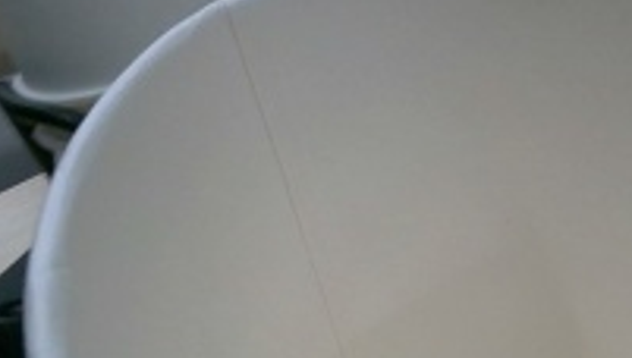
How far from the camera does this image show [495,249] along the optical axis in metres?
0.106

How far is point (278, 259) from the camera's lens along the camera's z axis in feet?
0.325

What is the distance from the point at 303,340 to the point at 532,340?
0.040 m

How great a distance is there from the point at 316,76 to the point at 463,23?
21mm

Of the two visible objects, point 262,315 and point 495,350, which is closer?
point 262,315

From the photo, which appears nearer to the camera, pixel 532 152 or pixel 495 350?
pixel 532 152

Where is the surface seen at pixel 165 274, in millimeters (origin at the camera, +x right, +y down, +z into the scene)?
(-17, 11, 82)

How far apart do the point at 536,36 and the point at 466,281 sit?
45 mm

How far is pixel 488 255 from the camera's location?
10.7cm

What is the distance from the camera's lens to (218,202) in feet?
0.295

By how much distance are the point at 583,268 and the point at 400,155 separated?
0.032m

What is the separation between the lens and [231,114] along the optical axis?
0.089m

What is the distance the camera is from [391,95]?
3.68 inches

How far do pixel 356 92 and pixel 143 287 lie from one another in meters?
0.037

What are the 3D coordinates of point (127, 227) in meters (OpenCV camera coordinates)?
(-0.020, 0.005, 0.077)

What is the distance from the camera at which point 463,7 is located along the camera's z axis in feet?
0.289

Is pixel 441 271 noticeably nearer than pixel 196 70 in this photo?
No

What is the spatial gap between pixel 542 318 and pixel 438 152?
3.5 centimetres

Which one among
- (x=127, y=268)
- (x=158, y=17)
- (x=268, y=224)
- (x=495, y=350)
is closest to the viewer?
(x=127, y=268)

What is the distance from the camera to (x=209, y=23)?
0.086 meters

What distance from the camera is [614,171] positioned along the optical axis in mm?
87

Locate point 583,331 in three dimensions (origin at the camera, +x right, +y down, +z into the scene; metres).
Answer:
(0.042, 0.024, 0.103)

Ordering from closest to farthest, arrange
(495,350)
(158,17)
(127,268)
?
1. (127,268)
2. (495,350)
3. (158,17)
